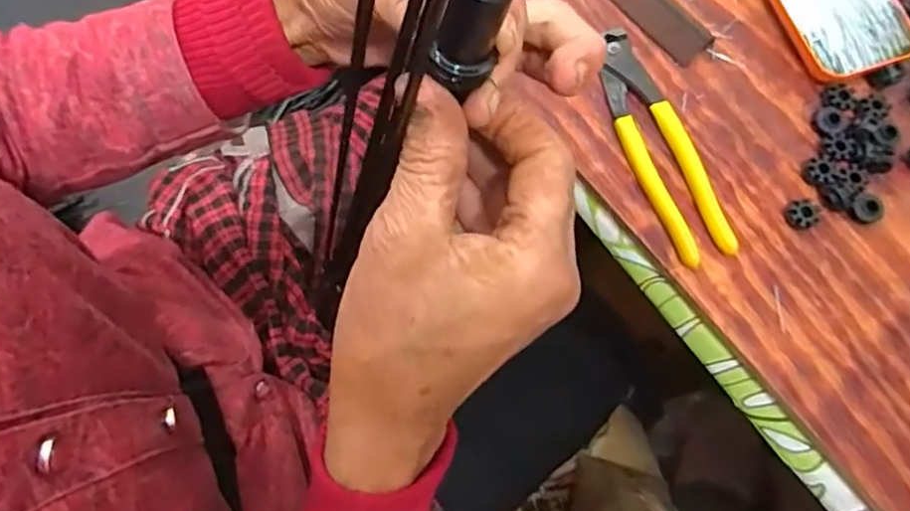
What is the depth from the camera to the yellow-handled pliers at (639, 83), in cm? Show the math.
Edge pixels: (613, 29), (726, 255)
Real size across the view ≈ 16.9 cm
Size in the image = sqrt((726 - 613)^2 + (255 - 29)^2) = 253 px
Focal length ≈ 620 px
Distance from the camera = focal length * real size / size in the image = 620 * 16.9 / 253 = 41.4 cm
